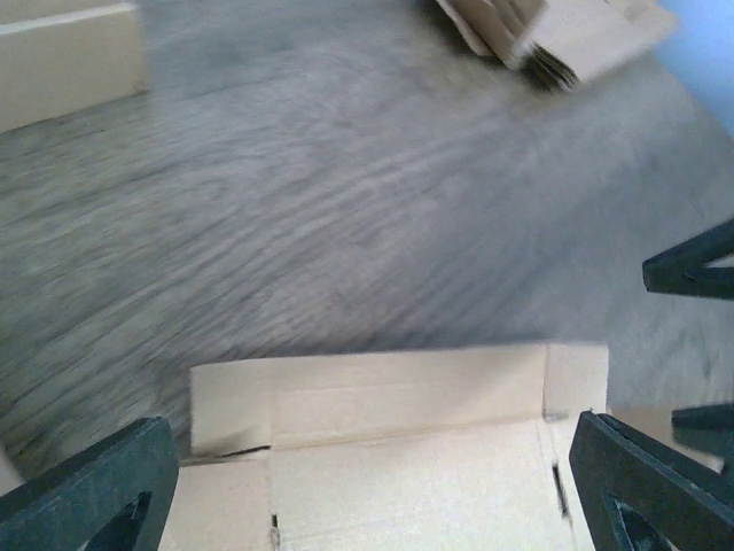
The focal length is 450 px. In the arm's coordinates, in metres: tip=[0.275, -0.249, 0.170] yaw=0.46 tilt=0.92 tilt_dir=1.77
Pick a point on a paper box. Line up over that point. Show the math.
Paper box: at (406, 450)
Going straight down, the gripper lands at: (276, 472)
Offset right in the picture ≈ 0.073 m
Offset up in the picture ≈ 0.012 m
Picture right, in the arm's axes = (cos(yaw), sin(yaw)) = (cos(0.46), sin(0.46)) = (0.896, 0.444)
Picture up, in the arm's axes = (-sin(yaw), cos(yaw)) = (-0.444, 0.896)
Move = offset right · picture right + offset up · picture up = 0.073 · (0.896, 0.444) + 0.012 · (-0.444, 0.896) = (0.060, 0.043) m
New position = tip + move = (0.275, -0.249) + (0.060, 0.043) = (0.335, -0.206) m
Length of the move = √(0.060² + 0.043²) = 0.074 m
Already lined up (within 0.02 m)? 0.074 ≥ 0.02, so no
